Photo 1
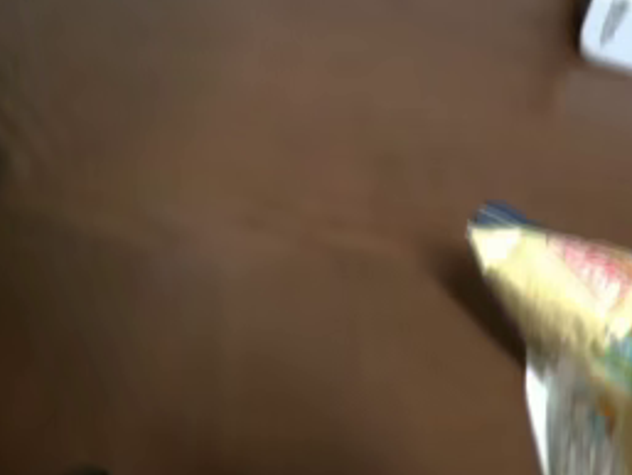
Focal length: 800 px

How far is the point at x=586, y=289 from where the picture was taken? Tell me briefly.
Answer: Approximately 26.2 cm.
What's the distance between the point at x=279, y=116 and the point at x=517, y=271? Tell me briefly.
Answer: roughly 18.4 cm
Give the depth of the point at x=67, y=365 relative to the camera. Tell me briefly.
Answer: About 31.1 cm from the camera.
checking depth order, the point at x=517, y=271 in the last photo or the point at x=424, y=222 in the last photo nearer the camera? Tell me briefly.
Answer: I'd say the point at x=517, y=271 in the last photo.
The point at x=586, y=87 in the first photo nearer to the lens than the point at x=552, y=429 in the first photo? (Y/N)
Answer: N
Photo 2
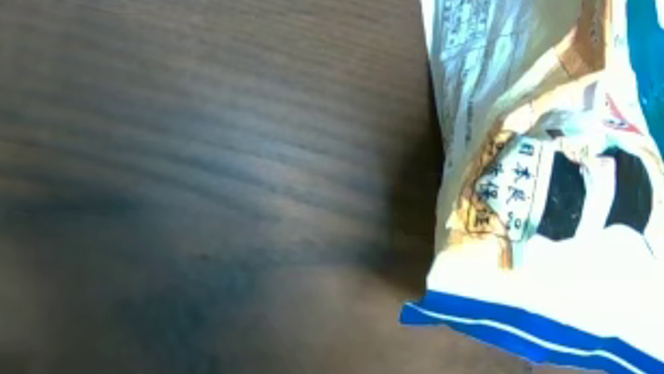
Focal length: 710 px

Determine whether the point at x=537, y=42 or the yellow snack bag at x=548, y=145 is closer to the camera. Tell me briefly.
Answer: Should be the yellow snack bag at x=548, y=145.
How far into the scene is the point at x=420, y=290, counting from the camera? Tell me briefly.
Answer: Roughly 22.2 cm.
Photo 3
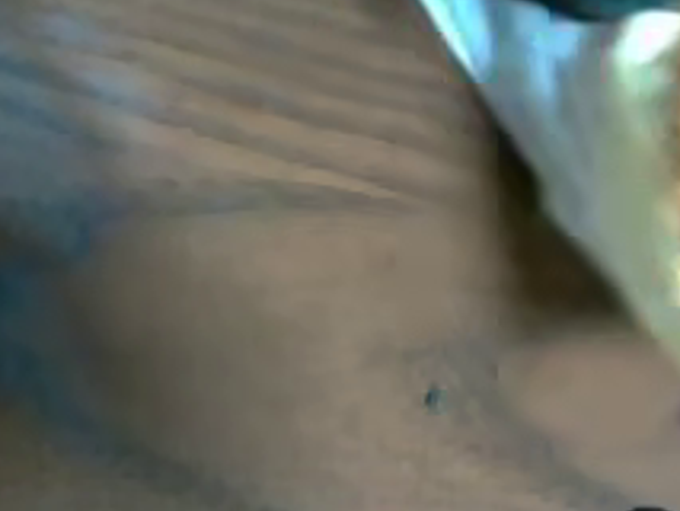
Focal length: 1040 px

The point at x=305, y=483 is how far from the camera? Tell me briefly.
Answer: 20.6 cm from the camera.
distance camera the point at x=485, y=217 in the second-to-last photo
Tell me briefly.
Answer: About 16.8 cm from the camera.
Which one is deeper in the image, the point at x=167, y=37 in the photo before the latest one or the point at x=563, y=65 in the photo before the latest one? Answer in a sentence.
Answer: The point at x=167, y=37 in the photo before the latest one is the farther one.
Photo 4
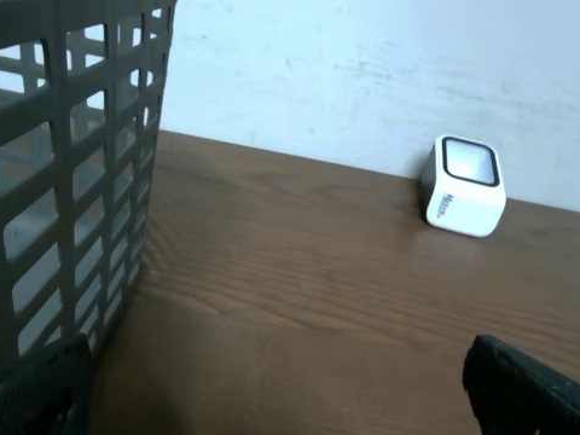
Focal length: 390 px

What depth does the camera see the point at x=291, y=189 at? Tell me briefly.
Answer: Maybe 51.2 cm.
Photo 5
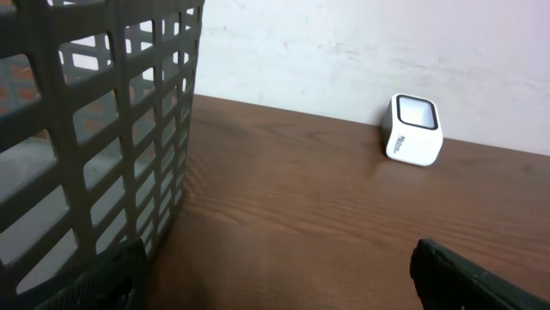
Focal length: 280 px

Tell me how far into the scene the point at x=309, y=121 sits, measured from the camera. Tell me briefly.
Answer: Maybe 57.2 cm.
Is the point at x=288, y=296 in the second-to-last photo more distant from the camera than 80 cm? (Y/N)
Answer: N
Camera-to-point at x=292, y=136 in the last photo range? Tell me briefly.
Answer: Its depth is about 50.9 cm.
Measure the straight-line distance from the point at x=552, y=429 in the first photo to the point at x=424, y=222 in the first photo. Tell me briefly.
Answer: I'd say 12.2 cm.
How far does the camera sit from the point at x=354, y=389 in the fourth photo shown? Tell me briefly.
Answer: Its depth is about 27.9 cm.
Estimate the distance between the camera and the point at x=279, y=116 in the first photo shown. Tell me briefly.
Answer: It's 42.3 cm away.
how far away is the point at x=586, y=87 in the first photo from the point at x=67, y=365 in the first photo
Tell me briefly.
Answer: That's roughly 34.5 cm.
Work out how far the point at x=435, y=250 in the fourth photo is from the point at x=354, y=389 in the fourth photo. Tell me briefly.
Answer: approx 23.4 cm
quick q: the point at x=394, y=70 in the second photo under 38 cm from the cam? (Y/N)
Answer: Y
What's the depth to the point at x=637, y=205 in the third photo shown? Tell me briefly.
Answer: About 22.8 cm.
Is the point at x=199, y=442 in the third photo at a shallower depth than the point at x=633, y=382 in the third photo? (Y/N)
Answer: Y
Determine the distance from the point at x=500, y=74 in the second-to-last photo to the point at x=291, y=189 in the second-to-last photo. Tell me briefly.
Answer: It comes to 32.9 cm.
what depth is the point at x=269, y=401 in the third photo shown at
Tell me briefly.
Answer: The depth is 20.6 cm.
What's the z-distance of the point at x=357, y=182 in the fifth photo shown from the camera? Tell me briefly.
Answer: Maybe 42.0 cm.
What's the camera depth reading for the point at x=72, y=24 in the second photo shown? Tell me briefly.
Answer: 20.8 cm or so.
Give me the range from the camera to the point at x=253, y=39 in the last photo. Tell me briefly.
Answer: Approximately 53.9 cm.
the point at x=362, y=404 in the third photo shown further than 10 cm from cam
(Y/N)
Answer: Y
